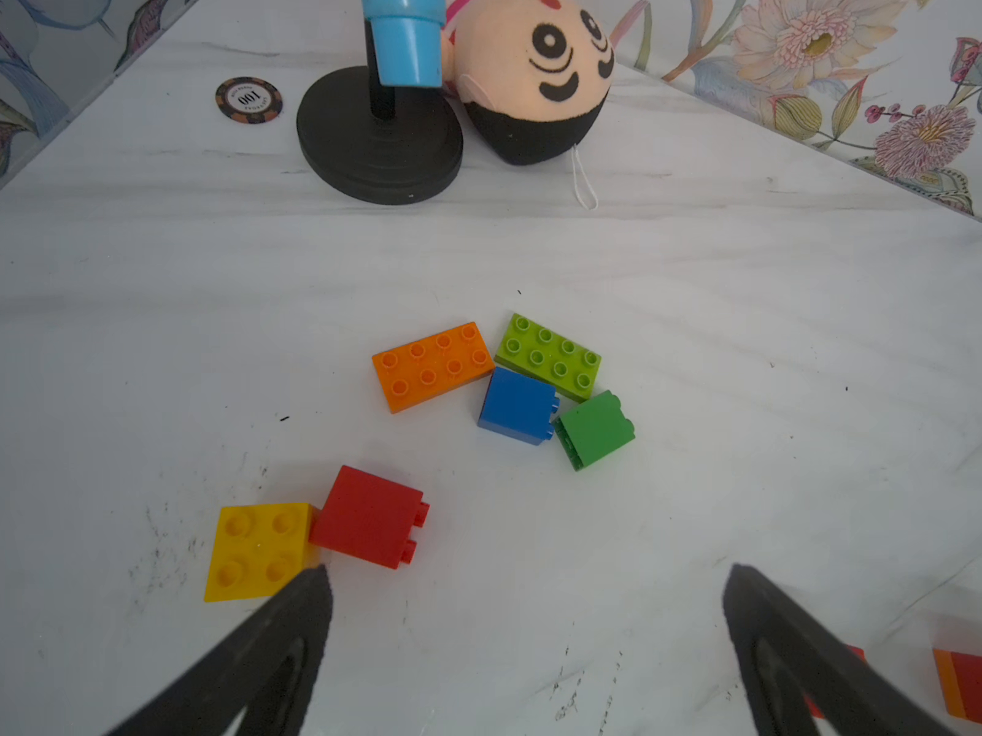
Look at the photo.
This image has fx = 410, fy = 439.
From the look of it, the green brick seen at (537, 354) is twenty-five centimetres from the camera.
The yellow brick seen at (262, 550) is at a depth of sixteen centimetres.
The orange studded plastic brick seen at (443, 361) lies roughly sixteen centimetres from the fingertips.
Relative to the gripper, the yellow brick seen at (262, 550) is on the left.
